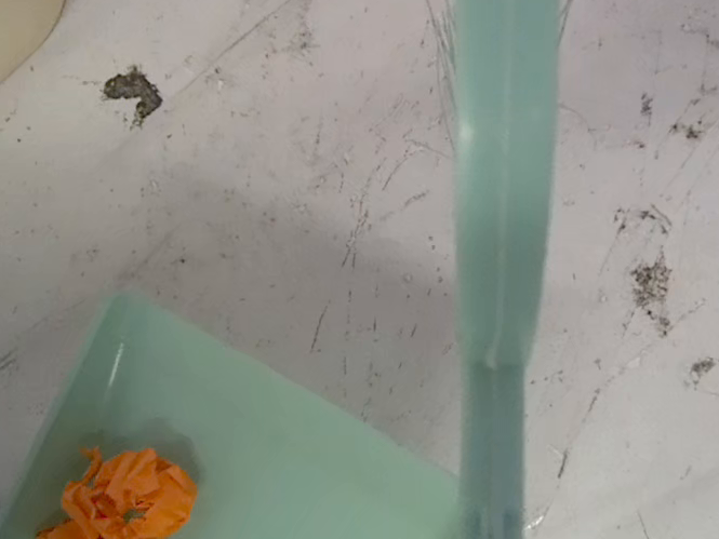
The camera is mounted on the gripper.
Estimate, in the real 3D scene, the distance from the spot at pixel (587, 536) to the spot at pixel (262, 336).
a. 256 millimeters
b. 100 millimeters
c. 411 millimeters
d. 160 millimeters
=> d
How far off is the spot at pixel (587, 536) from whoever took this picture?
a. 102 millimeters
b. 168 millimeters
c. 276 millimeters
=> c
Checking: how far is the spot at pixel (687, 285) from my camera right now?
a. 166 millimeters
b. 712 millimeters
c. 269 millimeters
d. 438 millimeters
=> c
Can you tell me which is farther away, the spot at pixel (68, 51) or the spot at pixel (262, 336)?
a. the spot at pixel (68, 51)
b. the spot at pixel (262, 336)
=> a
what is distance of the spot at pixel (495, 414) to the camera
a. 83 millimeters
b. 47 millimeters
=> a
